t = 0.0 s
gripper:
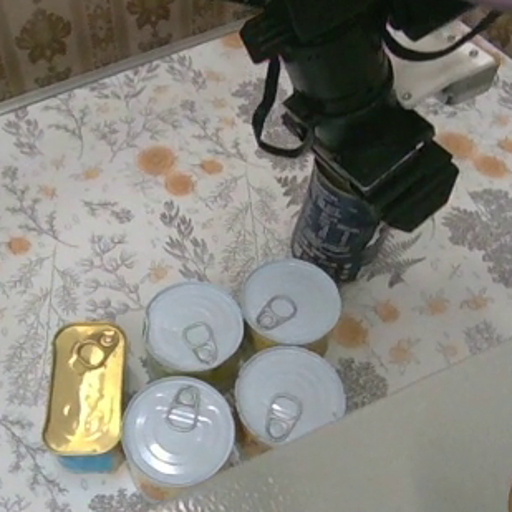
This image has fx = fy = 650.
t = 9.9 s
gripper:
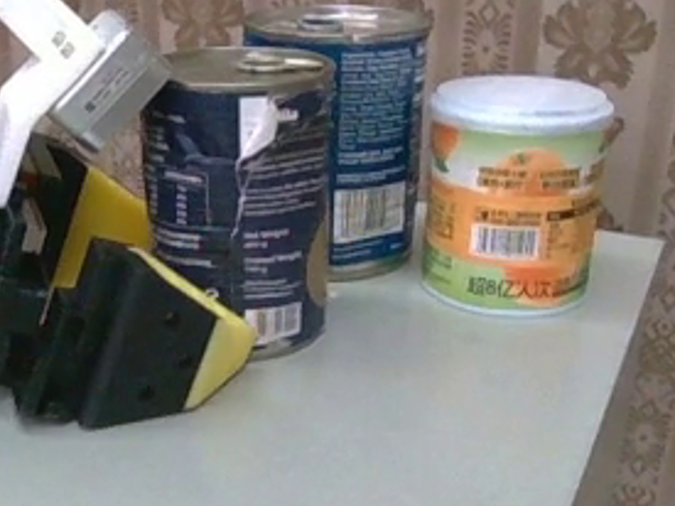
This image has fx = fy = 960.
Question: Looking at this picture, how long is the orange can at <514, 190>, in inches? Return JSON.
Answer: {"answer_in": 4}

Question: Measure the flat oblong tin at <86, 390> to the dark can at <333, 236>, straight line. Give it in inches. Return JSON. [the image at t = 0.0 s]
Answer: {"answer_in": 8}

